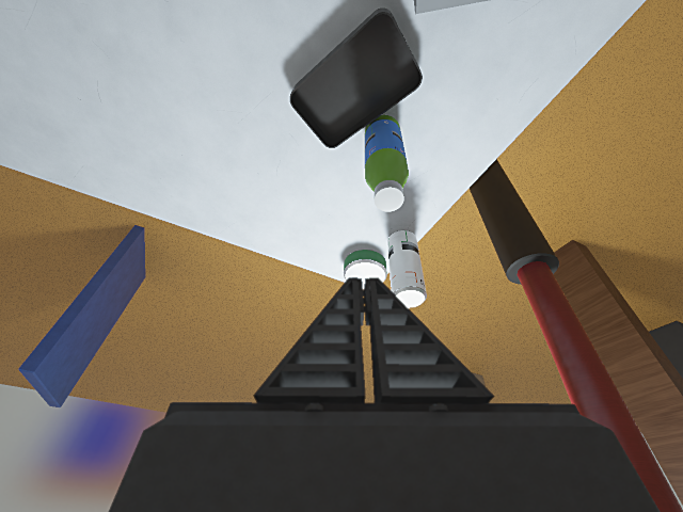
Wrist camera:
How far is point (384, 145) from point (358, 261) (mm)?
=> 258 mm
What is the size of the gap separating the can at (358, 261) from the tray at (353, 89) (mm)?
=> 218 mm
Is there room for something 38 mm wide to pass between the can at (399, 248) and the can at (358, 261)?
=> no
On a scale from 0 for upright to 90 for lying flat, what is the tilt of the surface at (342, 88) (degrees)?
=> 90 deg
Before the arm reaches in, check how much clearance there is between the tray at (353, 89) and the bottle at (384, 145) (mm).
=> 6 mm
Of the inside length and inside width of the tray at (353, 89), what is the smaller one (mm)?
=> 82 mm
